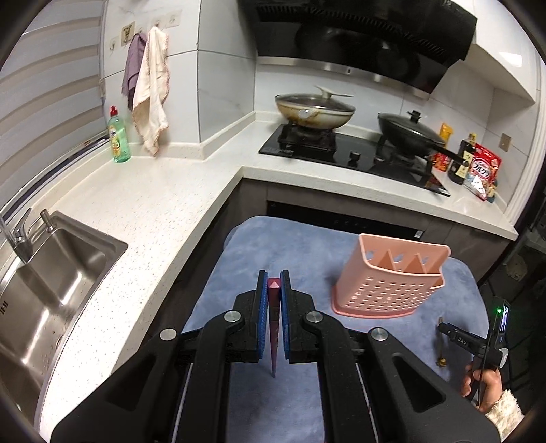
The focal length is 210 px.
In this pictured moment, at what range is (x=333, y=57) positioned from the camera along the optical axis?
705 mm

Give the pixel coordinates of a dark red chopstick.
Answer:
(273,327)

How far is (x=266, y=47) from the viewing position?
72.5 centimetres

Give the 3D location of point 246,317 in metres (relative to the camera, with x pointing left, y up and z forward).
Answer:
(0.011, -0.038, 0.077)

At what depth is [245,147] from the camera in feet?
2.382

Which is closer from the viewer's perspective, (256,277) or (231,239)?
(256,277)

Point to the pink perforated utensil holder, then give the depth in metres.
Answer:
(385,286), 0.261 metres

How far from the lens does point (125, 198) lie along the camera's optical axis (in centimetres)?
45.4

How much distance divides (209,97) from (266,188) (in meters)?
0.358

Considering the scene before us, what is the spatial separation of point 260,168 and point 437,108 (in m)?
1.062

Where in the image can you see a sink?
(44,283)

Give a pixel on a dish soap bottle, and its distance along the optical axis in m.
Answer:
(119, 136), 0.570 m

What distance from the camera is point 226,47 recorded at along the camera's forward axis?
54.1 cm

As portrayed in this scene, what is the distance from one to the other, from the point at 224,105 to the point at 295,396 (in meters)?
0.853

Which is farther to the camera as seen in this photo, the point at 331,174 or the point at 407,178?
the point at 407,178

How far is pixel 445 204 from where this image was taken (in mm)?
557

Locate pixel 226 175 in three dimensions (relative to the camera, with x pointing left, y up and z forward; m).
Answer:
(0.130, 0.126, 0.560)

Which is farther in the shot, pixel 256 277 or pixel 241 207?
pixel 241 207

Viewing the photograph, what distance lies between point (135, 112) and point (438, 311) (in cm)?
96.0

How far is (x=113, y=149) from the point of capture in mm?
591

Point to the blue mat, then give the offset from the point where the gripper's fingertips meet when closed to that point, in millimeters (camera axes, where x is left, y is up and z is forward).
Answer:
[300,245], offset (-59, -18, 324)

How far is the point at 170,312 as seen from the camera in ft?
1.140
